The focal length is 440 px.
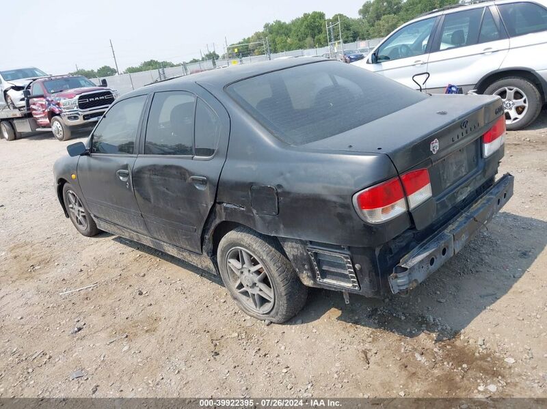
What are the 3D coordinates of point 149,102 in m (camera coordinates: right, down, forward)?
(-1.06, -0.88, 3.75)

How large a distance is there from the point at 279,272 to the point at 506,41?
5.68 meters

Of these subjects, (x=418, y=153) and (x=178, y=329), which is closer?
(x=418, y=153)

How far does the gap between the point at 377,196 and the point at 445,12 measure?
6.11 meters

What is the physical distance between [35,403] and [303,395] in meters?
1.79

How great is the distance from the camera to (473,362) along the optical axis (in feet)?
8.19

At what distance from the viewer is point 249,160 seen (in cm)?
280

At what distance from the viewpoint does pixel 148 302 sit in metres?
3.85

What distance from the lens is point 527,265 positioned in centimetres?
329

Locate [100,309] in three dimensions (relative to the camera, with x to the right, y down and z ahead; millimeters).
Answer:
(-1521, 928, 3873)

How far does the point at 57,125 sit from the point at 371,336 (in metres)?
14.5

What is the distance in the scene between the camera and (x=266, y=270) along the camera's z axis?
9.70 feet

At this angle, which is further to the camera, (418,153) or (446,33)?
(446,33)

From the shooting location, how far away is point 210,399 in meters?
2.64

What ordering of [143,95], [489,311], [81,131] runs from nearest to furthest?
[489,311] → [143,95] → [81,131]

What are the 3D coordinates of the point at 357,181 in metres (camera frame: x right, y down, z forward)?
(0.44, -0.12, 2.31)

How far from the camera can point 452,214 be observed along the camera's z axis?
2893mm

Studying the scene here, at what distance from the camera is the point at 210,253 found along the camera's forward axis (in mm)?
3387

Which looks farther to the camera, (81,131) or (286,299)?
(81,131)

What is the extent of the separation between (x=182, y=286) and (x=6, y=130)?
1690 cm

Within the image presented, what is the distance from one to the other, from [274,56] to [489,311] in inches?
1270

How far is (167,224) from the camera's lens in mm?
3641

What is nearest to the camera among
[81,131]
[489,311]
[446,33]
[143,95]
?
[489,311]
